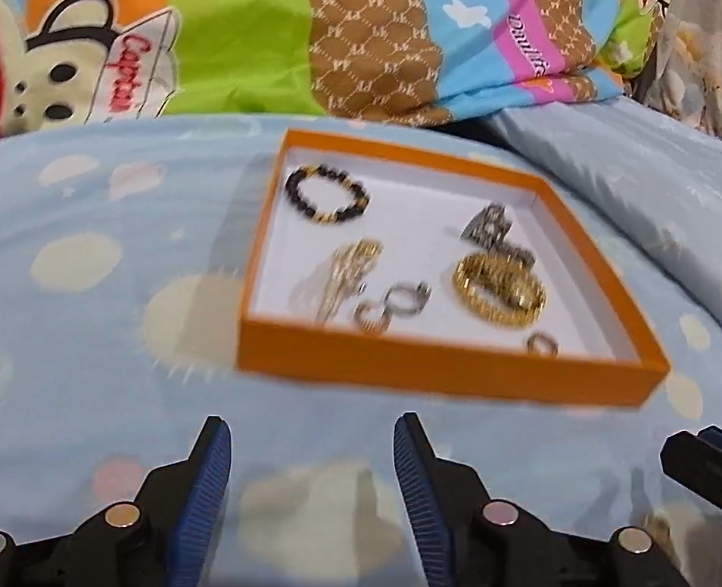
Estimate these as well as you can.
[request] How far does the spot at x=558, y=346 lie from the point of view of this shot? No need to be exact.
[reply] About 24 cm.
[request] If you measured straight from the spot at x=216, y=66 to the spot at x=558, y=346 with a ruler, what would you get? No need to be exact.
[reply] Straight line: 37 cm.
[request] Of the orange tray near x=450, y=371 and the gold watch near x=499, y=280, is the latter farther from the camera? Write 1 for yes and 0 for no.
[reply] 1
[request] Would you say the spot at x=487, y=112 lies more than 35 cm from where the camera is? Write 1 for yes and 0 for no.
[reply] 1
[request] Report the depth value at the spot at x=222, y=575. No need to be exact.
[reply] Approximately 12 cm.
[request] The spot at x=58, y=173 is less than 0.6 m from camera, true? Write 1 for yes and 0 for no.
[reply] 1
